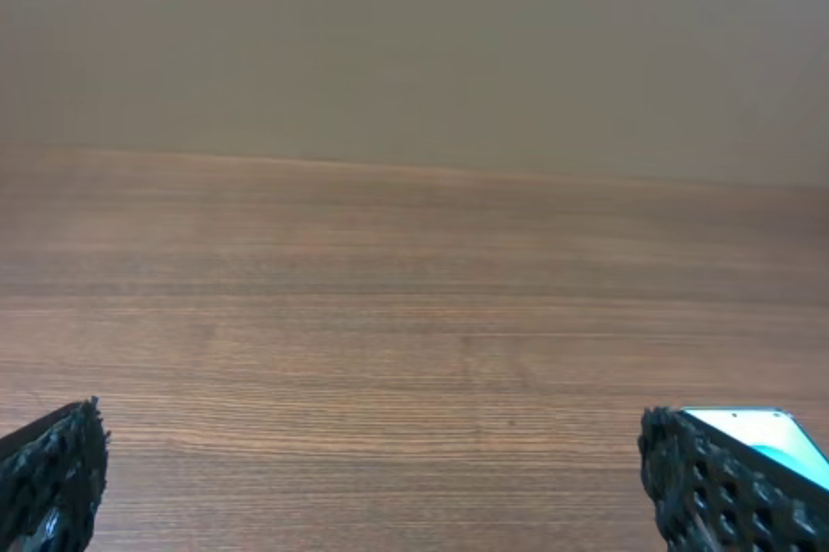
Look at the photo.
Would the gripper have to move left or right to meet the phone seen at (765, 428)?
right
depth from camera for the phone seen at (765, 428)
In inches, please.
13
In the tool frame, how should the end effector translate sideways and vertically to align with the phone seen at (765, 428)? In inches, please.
8 right, then 7 down
